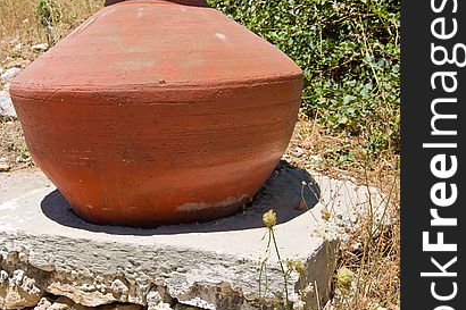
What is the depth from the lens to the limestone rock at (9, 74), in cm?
558.6
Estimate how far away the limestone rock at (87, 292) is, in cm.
242.8
